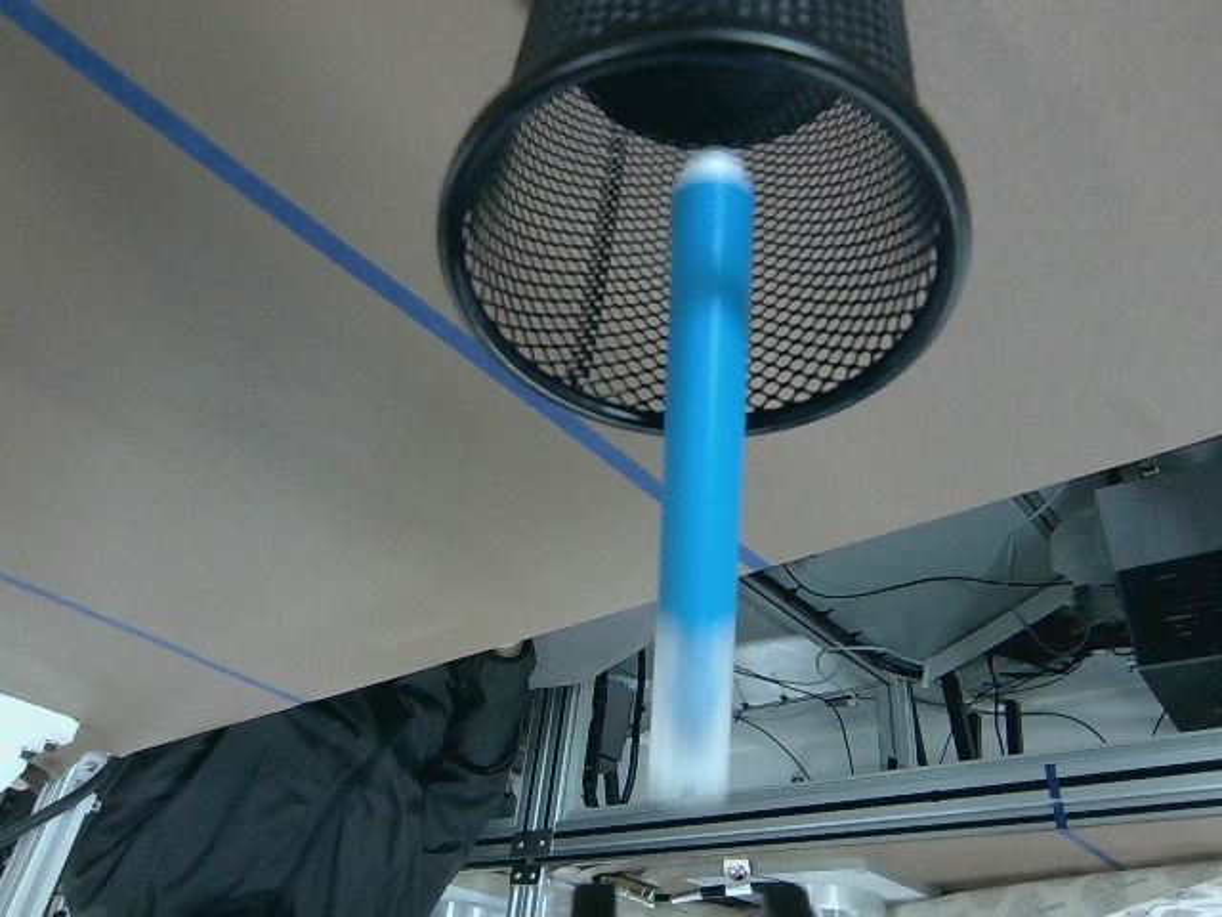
> Give me the width of the blue pen at (701, 440), please.
0.012 m
> What is the length of the blue pen at (701, 440) at its widest or tallest, whichever is longer?
0.102 m
> Depth of the blue pen at (701, 440) from the viewer?
0.136 m
